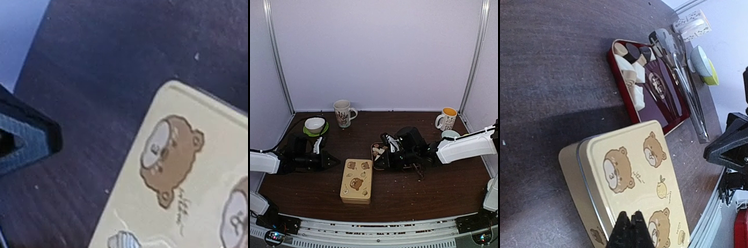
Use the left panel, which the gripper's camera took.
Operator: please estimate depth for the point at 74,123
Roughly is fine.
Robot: approximately 384mm
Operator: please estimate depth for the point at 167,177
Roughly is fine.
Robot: approximately 178mm
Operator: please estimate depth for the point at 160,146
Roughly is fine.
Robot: approximately 187mm
